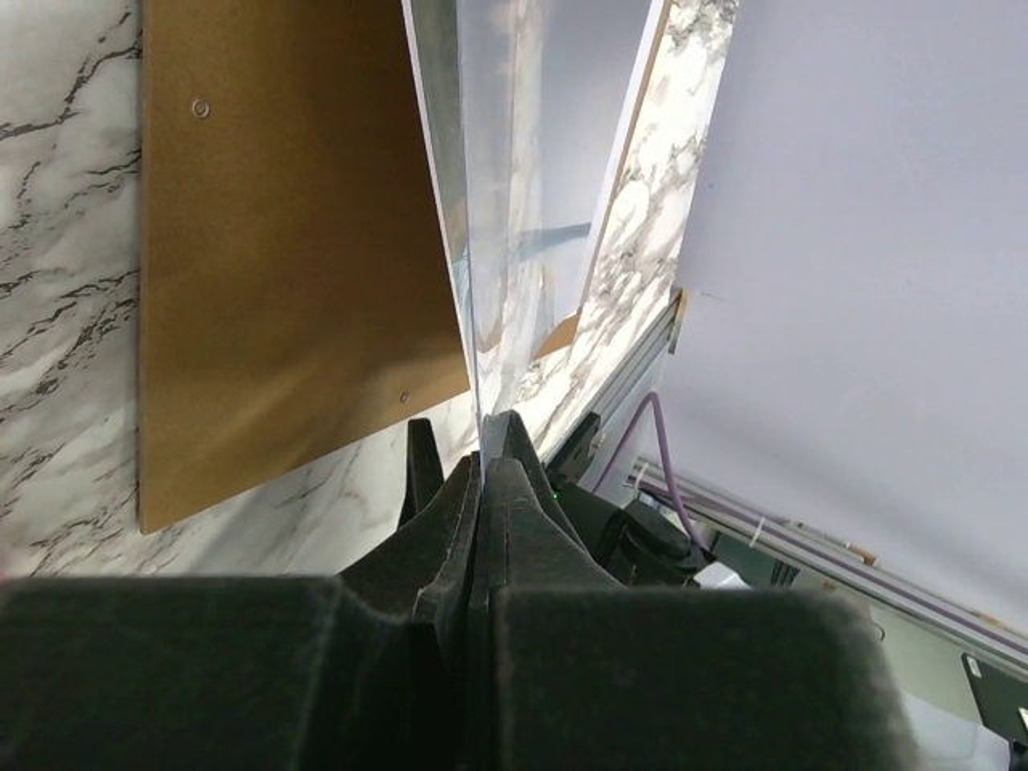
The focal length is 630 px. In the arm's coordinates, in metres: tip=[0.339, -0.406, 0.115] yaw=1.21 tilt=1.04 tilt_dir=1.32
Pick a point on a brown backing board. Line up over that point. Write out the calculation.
Brown backing board: pixel (301, 333)
Going straight down, the gripper lands at: (230, 349)
Error right in the image: about 0.024 m
Error up in the image: about -0.011 m (measured parallel to the ground, though from here the point appears above the landing spot)
Image right, in the arm's axes = (cos(yaw), sin(yaw)) = (cos(1.21), sin(1.21)) = (0.353, 0.936)
Image up, in the arm's axes = (-sin(yaw), cos(yaw)) = (-0.936, 0.353)
Move = error right * image right + error up * image up = 0.024 * (0.353, 0.936) + (-0.011) * (-0.936, 0.353) = (0.019, 0.019) m
Target = tip + move = (0.339, -0.406) + (0.019, 0.019) = (0.358, -0.387) m
Distance to move = sqrt(0.019^2 + 0.019^2) = 0.027 m
Already lined up (within 0.02 m)? 0.027 >= 0.02, so no
